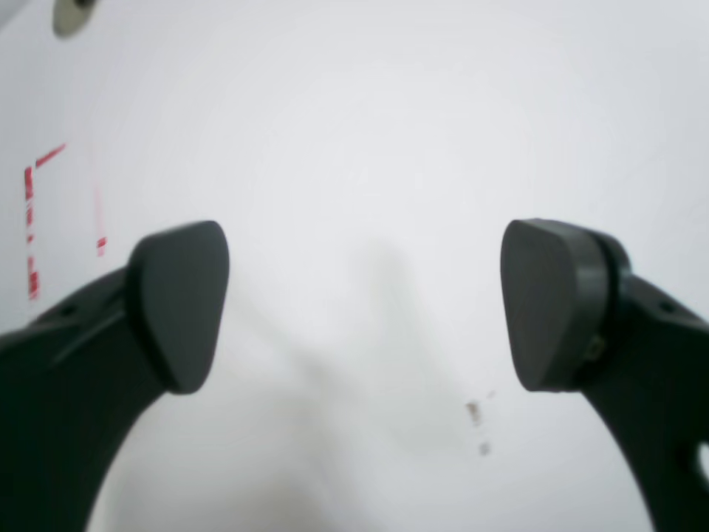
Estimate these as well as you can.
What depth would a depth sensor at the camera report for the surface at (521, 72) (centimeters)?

19.6

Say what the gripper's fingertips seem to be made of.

They look like dark rubber or matte plastic.

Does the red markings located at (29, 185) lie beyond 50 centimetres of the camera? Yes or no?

No

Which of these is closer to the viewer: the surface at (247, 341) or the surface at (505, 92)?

surface at (505, 92)

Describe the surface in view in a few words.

A plain, pale surface with a few marks

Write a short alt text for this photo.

Two dark gripper fingers are spread apart over a mostly bare white surface with a few red marks at the left.

